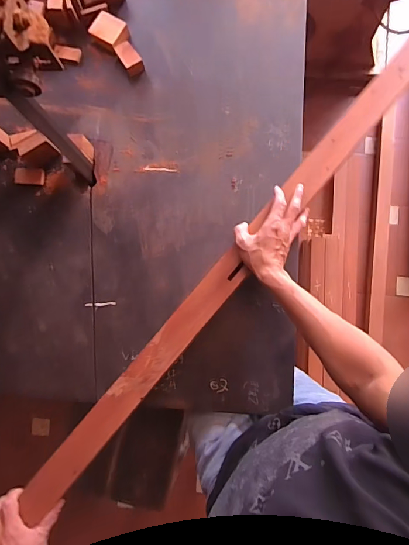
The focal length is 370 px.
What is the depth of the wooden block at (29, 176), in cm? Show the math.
Edges: (13, 175), (45, 178)
Actual span: about 6.3 cm
Apparent span = sqrt((45 - 13)^2 + (178 - 175)^2) = 32 px
Depth = focal length * actual span / apparent span = 370 * 6.3 / 32 = 72.8 cm
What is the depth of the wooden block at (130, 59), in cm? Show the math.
Edges: (119, 43), (140, 74)
Actual span: about 7.7 cm
Apparent span = sqrt((140 - 119)^2 + (74 - 43)^2) = 37 px
Depth = focal length * actual span / apparent span = 370 * 7.7 / 37 = 77.0 cm
